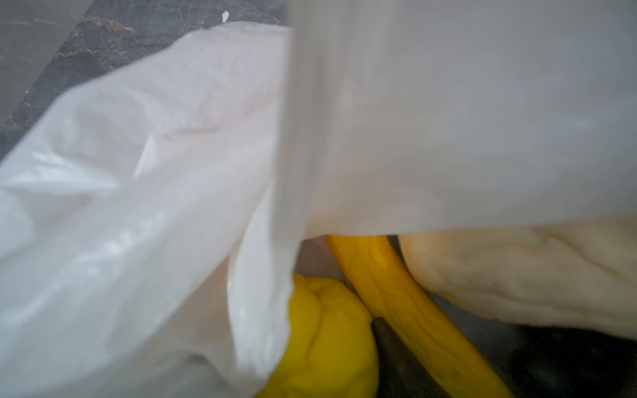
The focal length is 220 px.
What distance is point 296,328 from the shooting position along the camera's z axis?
7.2 cm

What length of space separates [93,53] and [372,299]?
1.015ft

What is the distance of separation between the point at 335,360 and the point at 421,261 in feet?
0.167

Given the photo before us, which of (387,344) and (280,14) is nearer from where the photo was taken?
(387,344)

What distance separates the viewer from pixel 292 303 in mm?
77

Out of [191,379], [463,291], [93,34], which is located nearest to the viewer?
[191,379]

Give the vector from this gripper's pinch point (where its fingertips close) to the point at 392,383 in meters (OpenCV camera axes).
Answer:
(0.030, 0.007, -0.021)

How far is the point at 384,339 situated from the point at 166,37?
26.4 cm

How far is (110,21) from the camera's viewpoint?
21.7cm

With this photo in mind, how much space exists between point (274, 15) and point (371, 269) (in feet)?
0.630

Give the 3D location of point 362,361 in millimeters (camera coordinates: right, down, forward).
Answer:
(19, 50, 73)

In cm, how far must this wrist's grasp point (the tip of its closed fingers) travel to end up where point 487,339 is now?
9.5

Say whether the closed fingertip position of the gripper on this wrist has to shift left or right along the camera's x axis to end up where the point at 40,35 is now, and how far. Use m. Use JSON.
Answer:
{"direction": "left", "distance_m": 0.314}

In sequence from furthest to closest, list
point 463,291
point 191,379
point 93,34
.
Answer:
point 93,34, point 463,291, point 191,379

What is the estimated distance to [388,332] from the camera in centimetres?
8.0

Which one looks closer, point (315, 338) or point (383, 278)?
point (315, 338)

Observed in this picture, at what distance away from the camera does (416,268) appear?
95 millimetres

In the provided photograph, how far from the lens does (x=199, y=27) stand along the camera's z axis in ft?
0.631

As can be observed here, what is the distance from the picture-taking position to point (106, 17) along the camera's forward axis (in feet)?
0.719

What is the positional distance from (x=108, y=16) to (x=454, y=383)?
36.4 cm

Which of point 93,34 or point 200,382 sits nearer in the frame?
point 200,382

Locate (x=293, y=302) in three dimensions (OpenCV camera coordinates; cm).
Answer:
(-0.4, 3.4, 7.8)

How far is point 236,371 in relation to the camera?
2.84 inches

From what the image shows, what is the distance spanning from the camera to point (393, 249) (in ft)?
0.344

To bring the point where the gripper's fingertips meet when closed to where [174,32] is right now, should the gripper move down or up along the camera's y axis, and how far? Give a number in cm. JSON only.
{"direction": "up", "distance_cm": 18.8}

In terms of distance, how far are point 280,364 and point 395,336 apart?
1.60 inches

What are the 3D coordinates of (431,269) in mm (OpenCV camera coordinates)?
(51, 27, 91)
